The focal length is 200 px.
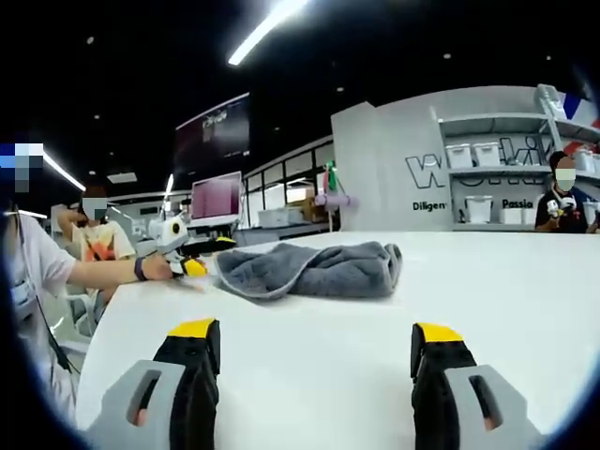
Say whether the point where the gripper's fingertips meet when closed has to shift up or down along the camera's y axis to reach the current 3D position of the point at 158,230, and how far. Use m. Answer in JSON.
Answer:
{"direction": "up", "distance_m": 0.067}

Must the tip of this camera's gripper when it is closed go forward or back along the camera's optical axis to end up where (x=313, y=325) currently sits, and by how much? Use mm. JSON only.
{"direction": "forward", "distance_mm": 68}

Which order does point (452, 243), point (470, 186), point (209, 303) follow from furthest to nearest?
1. point (470, 186)
2. point (452, 243)
3. point (209, 303)

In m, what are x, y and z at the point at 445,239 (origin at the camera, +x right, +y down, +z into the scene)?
(0.510, 0.016, 0.633)

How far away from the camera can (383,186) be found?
2.67 m

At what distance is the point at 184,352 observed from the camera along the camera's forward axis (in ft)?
0.21

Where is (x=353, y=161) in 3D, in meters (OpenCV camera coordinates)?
(0.639, -1.119, 2.821)

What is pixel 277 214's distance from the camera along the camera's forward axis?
2579 millimetres

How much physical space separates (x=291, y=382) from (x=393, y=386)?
0.234 feet

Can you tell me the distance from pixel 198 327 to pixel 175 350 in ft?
0.08

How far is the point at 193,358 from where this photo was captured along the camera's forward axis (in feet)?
0.20

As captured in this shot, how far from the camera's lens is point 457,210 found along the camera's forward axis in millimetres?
2023

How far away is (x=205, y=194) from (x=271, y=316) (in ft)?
3.28

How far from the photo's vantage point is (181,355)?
6.0cm

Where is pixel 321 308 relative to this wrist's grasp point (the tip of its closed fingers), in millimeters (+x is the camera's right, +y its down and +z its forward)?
(0, 36, 108)

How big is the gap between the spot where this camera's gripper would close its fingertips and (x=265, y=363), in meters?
0.07

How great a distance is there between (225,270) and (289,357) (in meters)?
0.23

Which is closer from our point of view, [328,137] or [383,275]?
[383,275]

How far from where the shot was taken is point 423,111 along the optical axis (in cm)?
210.2

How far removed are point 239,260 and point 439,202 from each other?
2.66 meters

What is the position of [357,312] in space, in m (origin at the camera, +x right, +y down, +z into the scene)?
(0.053, 0.090, 0.215)

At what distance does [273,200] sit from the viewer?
540.7cm

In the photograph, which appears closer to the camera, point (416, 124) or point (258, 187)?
point (416, 124)

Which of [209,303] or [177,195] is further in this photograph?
[177,195]

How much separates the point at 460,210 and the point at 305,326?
239.3cm

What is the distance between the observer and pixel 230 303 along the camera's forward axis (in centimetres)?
26.1

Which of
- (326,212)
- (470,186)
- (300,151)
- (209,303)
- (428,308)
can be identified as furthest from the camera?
(300,151)
